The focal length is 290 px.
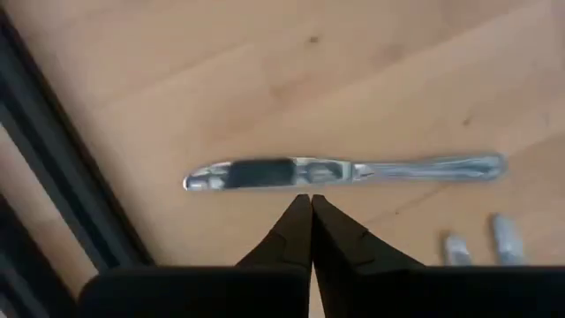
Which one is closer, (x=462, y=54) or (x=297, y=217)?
(x=297, y=217)

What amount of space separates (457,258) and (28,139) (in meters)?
0.274

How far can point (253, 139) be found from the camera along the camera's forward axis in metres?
0.170

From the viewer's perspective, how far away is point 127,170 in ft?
0.526

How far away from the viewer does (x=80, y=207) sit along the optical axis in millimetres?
150

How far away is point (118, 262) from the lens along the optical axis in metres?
0.157

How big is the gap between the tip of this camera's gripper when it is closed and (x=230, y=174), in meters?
0.074

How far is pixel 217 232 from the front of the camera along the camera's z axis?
0.174m

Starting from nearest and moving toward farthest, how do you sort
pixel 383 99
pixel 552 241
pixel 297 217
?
pixel 297 217 → pixel 383 99 → pixel 552 241

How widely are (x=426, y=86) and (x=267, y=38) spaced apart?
10.7cm

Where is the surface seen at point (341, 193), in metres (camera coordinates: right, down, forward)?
(0.036, 0.021, 0.184)

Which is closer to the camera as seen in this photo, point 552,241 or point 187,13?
point 187,13

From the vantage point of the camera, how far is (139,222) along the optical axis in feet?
0.543

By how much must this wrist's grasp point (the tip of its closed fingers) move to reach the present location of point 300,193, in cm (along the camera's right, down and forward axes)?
(0.0, 0.1, 6.8)

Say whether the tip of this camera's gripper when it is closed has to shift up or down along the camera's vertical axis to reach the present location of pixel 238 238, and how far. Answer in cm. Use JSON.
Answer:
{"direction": "down", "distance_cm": 2.8}

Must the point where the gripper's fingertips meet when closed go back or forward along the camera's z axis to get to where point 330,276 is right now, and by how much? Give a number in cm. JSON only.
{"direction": "back", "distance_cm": 3.1}

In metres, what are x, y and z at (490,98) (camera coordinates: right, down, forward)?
(0.141, -0.044, 0.194)

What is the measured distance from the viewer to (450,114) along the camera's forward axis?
0.191 meters

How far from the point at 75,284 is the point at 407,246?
210 millimetres

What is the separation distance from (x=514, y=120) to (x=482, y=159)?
0.037 m

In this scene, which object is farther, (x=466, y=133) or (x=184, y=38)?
(x=466, y=133)

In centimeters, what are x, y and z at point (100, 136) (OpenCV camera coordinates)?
(-10.1, -1.4, 15.4)

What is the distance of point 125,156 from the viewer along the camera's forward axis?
0.159m

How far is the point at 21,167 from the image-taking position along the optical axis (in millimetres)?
153

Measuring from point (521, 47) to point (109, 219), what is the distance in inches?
11.11

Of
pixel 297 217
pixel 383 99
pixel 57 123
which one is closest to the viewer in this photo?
pixel 297 217

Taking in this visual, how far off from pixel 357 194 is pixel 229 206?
0.271 feet
